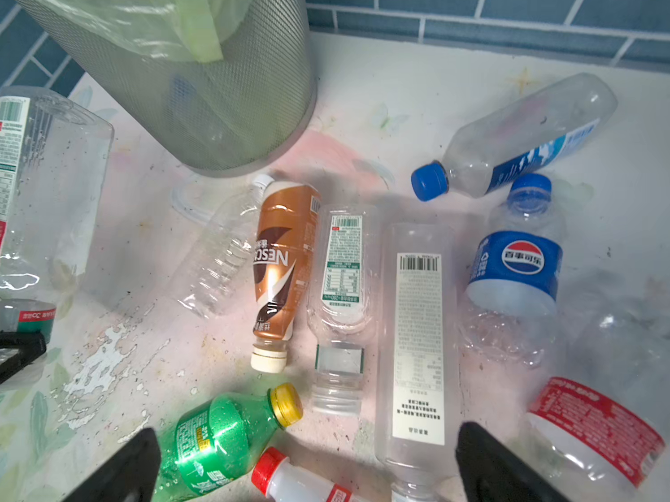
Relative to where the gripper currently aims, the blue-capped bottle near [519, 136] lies 188 mm to the right and 66 mm up.
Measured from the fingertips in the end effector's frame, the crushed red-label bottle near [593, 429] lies 177 mm to the right, 76 mm down and 59 mm forward.
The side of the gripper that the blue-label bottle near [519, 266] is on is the right.
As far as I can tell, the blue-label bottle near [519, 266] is 223 mm from the camera.
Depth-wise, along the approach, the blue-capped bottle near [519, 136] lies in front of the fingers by 217 mm.
